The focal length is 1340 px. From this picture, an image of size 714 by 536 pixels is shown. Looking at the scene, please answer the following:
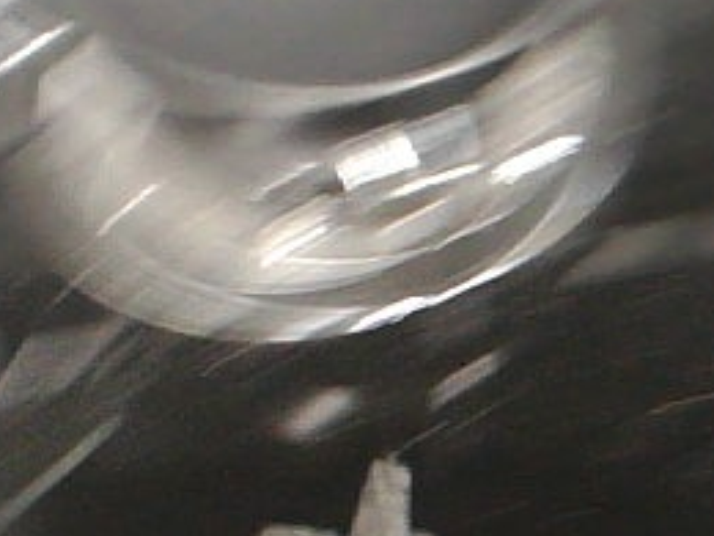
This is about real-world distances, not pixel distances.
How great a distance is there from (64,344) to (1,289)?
28mm

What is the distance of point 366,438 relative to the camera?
343mm

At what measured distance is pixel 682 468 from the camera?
1.091 feet

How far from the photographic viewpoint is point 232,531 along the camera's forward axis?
1.079 ft

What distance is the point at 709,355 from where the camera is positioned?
1.158 ft

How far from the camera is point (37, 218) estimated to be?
0.389 m

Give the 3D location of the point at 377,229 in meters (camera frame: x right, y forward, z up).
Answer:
(0.006, 0.368, 0.010)

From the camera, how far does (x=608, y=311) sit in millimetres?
363

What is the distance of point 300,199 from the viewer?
0.365m

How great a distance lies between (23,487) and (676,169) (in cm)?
20.3

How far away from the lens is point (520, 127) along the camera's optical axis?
0.399 meters

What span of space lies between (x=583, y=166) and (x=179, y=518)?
0.156 m

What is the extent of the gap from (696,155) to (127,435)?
18.2 cm

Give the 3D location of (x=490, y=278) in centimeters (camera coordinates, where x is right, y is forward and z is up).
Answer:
(3.7, 37.2, -0.3)

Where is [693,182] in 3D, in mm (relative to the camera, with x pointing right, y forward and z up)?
(97, 389, 24)

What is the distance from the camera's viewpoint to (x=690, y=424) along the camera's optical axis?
0.340 m

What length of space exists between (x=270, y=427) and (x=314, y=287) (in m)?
0.041
